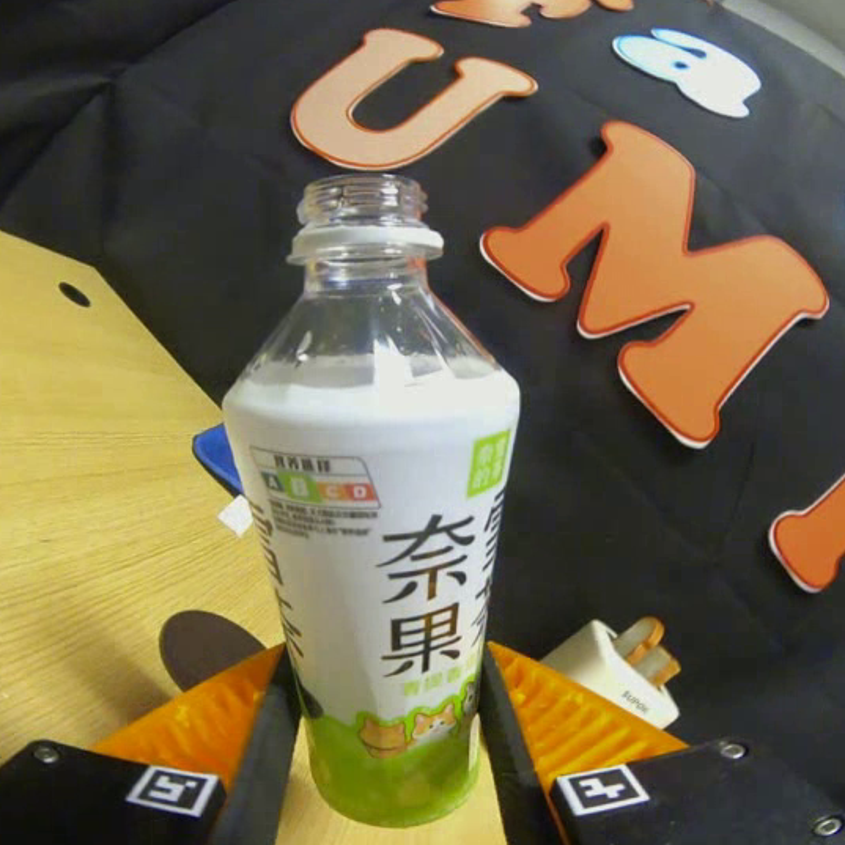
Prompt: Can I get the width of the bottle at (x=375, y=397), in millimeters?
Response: 49 millimeters

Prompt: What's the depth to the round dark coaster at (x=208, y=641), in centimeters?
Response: 28.9 centimeters

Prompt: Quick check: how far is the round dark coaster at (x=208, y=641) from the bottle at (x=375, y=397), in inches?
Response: 11.2 inches

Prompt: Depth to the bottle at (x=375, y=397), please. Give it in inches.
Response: 3.2 inches

